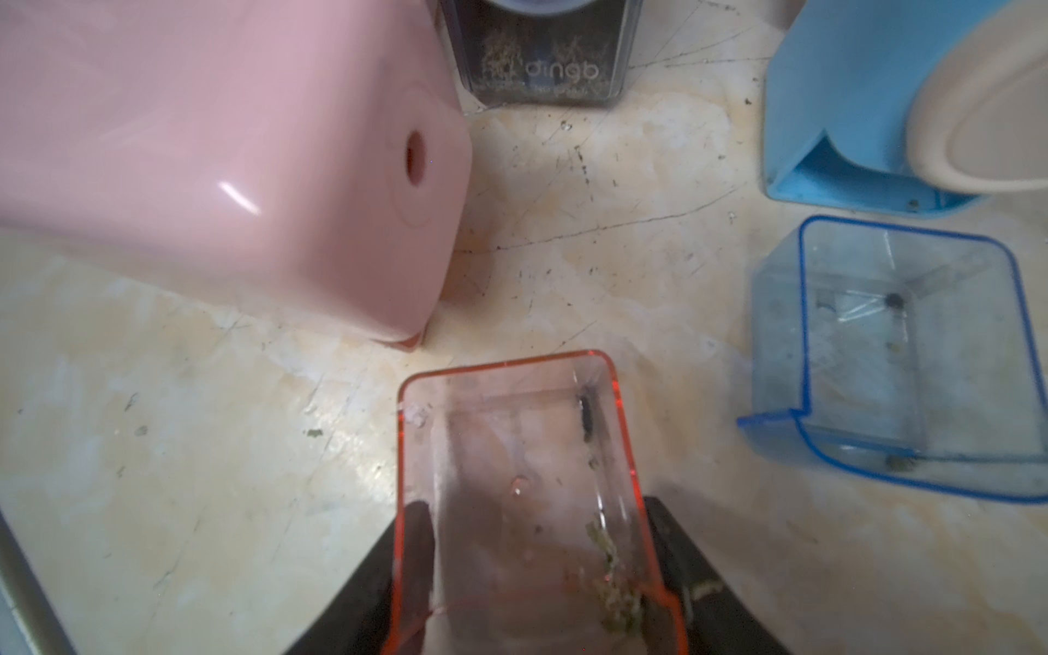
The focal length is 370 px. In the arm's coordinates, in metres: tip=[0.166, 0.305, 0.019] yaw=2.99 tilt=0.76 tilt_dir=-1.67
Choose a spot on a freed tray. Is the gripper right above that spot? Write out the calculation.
Freed tray: at (511, 452)
Going straight down, the gripper lands at: (531, 526)
Offset right in the image ≈ -0.006 m
Offset up in the image ≈ 0.017 m
Image right, in the arm's axes = (cos(yaw), sin(yaw)) = (cos(2.99), sin(2.99)) = (-0.989, 0.151)
Image up, in the arm's axes = (-sin(yaw), cos(yaw)) = (-0.151, -0.989)
Move = offset right · image right + offset up · image up = -0.006 · (-0.989, 0.151) + 0.017 · (-0.151, -0.989) = (0.003, -0.018) m
Goal = tip + move = (0.166, 0.305) + (0.003, -0.018) = (0.169, 0.287) m
Distance to move = √(0.003² + (-0.018)²) = 0.018 m
Lined up (within 0.02 m)? 0.018 < 0.02, so yes
